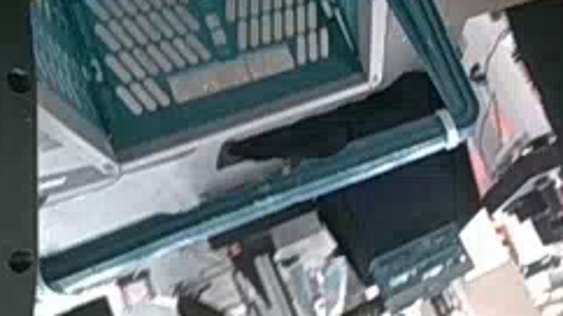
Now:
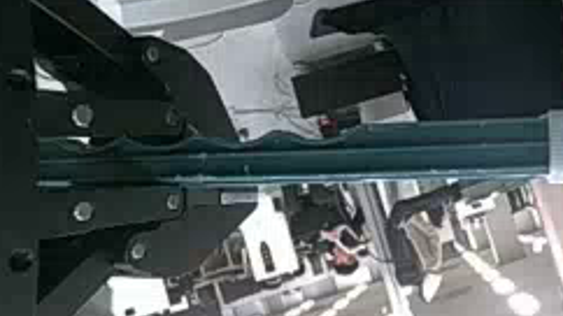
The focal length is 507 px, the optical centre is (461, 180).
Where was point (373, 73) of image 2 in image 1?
hidden
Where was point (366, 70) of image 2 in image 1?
hidden
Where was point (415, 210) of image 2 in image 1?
out of view
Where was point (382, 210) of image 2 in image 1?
out of view
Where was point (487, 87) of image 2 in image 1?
[398, 198]
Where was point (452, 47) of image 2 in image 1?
hidden
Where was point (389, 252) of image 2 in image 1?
out of view
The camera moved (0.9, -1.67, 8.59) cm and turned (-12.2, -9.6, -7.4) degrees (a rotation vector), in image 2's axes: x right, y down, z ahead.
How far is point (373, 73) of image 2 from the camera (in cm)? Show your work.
Match in image 1: hidden, so can't triangulate
Depth by eye ≈ 265.9 cm
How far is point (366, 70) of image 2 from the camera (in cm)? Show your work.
Match in image 1: hidden, so can't triangulate
Depth by eye ≈ 265.3 cm
